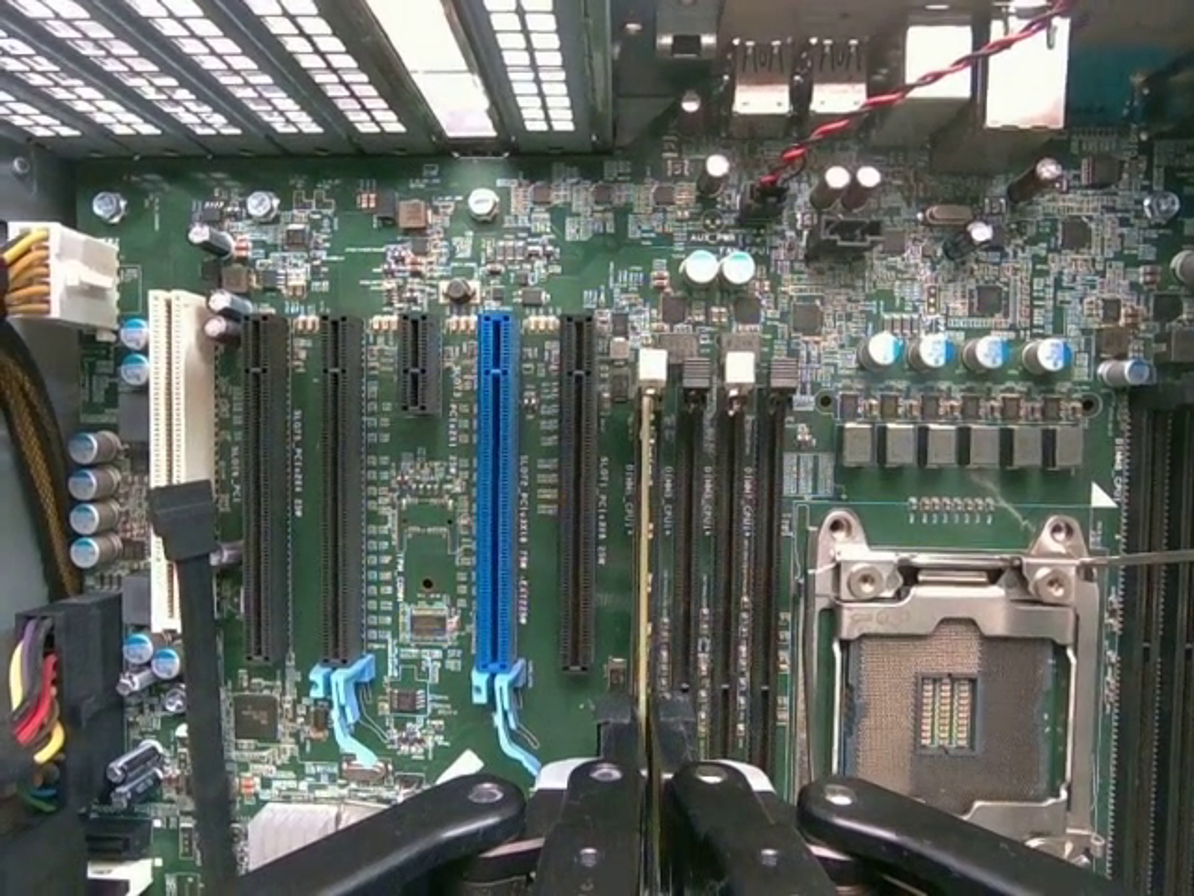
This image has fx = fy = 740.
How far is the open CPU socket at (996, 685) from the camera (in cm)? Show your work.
Real span ≈ 7.2 cm
Opposite edges: (816, 685), (1097, 685)
Span in the image = 1097 - 816 = 281 px
Depth = focal length · real span / span in the image = 740 · 7.2 / 281 = 19.0 cm
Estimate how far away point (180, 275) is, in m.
0.19
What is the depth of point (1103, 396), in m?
0.18
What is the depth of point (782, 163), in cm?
16.2
